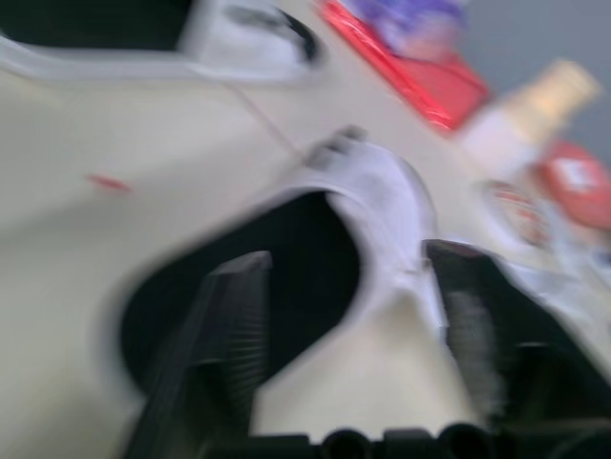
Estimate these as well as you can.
Relative to the camera, the spot at [480, 266] sits at a depth of three inches.
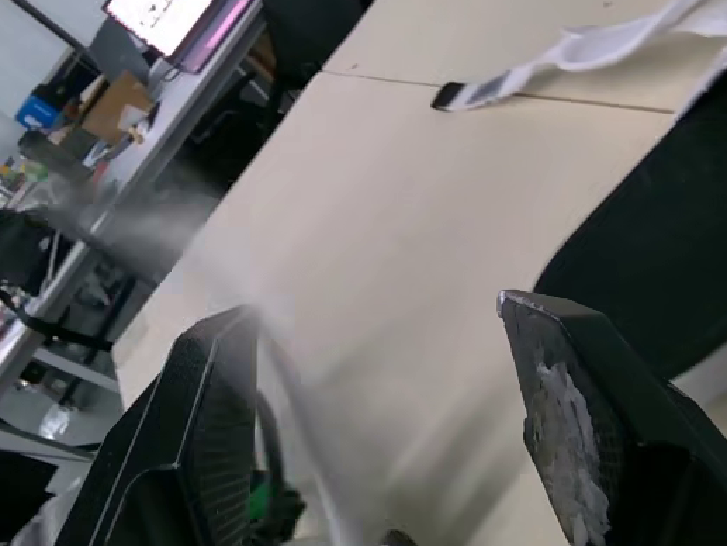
Relative to the camera, the spot at [179, 390] sits at a depth of three inches.
